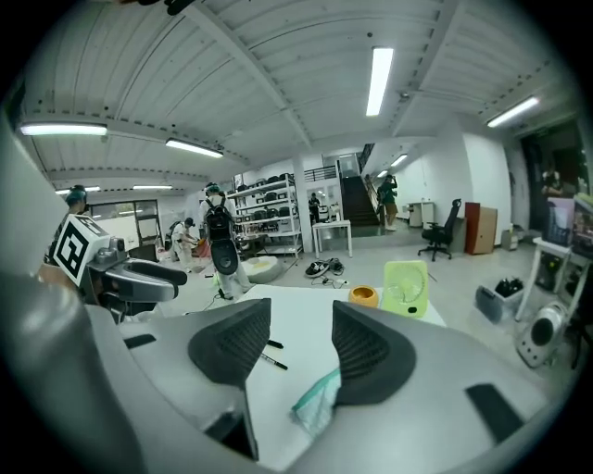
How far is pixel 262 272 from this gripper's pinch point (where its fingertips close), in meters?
2.172

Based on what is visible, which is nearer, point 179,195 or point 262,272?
point 262,272

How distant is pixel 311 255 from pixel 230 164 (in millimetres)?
3516

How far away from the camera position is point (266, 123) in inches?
86.50

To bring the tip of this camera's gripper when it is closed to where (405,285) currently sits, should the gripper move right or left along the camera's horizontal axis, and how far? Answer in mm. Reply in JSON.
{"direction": "right", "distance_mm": 314}

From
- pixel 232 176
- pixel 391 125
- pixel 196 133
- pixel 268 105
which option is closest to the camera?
pixel 268 105

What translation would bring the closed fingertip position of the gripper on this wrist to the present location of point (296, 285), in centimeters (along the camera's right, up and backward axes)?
(-3.4, -71.0, -189.1)

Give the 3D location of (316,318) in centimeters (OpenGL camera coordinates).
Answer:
(5.4, -26.0, -38.9)

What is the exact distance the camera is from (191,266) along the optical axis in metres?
2.983

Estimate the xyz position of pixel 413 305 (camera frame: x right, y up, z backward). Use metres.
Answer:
(0.326, -0.204, -0.305)

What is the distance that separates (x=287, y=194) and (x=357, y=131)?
2.246 meters

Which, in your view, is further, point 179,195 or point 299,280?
point 179,195

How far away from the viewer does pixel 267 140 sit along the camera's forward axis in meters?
2.827

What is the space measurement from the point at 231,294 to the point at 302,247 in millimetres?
2277

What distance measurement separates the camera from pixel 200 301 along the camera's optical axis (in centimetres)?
174.4

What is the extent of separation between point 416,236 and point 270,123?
13.216 feet

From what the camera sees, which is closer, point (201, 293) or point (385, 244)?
point (201, 293)

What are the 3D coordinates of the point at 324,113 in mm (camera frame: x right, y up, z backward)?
(469, 2193, -2053)

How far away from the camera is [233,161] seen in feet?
11.268

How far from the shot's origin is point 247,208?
3.642m

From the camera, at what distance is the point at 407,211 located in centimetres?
392.1

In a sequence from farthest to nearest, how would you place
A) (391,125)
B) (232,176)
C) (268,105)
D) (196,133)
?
(232,176), (391,125), (196,133), (268,105)

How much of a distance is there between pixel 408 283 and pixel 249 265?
254.6cm

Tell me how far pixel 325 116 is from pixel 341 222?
7.060ft

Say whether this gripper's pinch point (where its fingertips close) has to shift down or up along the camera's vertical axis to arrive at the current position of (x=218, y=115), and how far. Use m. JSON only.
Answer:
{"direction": "up", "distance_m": 1.969}

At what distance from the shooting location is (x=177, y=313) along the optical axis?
4.712 feet

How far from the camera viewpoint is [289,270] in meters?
2.555
